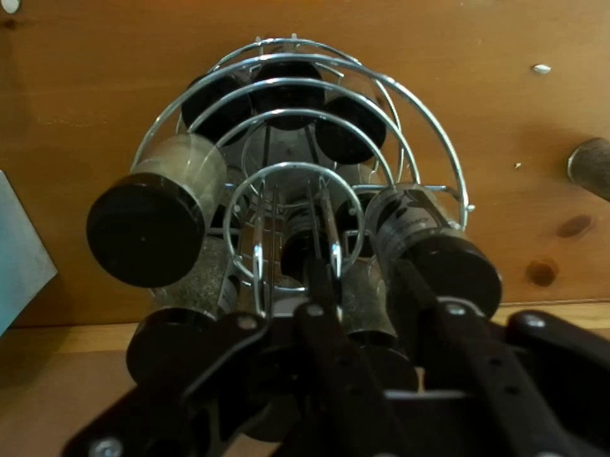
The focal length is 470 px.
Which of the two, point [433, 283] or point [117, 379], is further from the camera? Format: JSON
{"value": "point [117, 379]"}

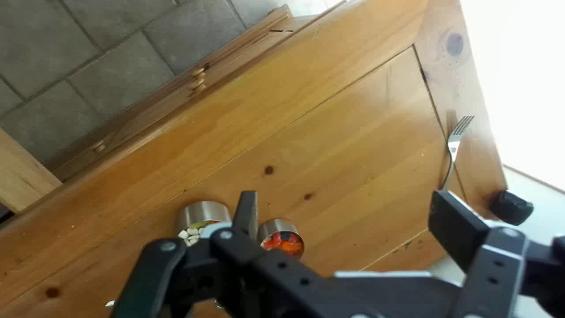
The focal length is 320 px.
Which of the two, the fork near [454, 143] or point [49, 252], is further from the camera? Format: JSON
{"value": "fork near [454, 143]"}

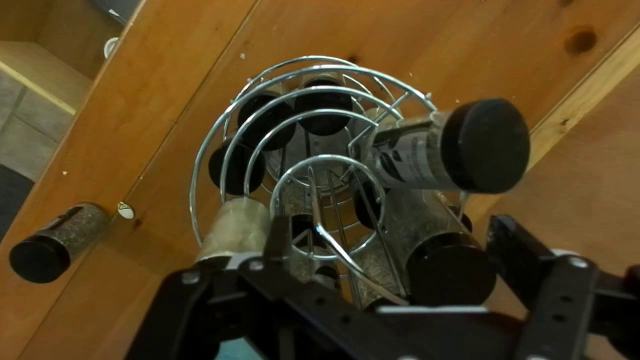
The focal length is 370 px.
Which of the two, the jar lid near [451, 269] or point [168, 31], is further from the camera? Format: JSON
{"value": "point [168, 31]"}

